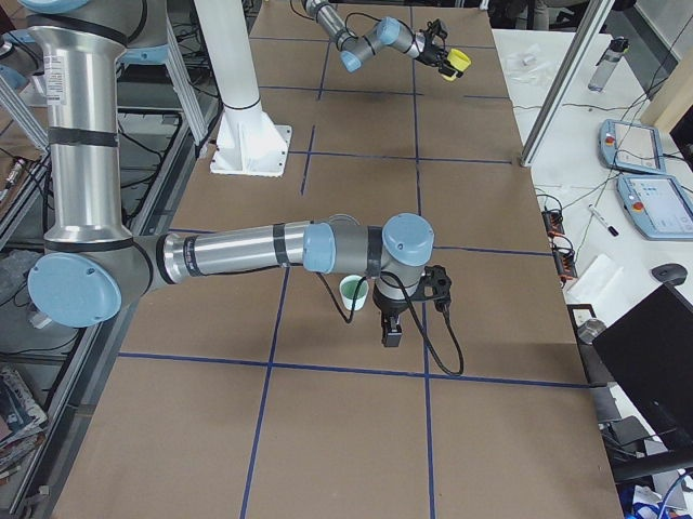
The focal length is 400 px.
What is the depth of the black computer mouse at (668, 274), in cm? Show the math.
Opposite edges: (652, 274), (685, 274)
Actual size ≈ 10.2 cm
Size in pixels = 685 − 652 = 33 px
Depth = focal length × actual size ÷ size in pixels = 400 × 10.2 ÷ 33 = 123.6 cm
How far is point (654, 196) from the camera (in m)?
1.473
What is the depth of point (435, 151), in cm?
148.7
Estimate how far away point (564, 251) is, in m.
1.291
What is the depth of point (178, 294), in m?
1.141
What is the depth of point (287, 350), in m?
1.044
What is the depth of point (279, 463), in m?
0.894
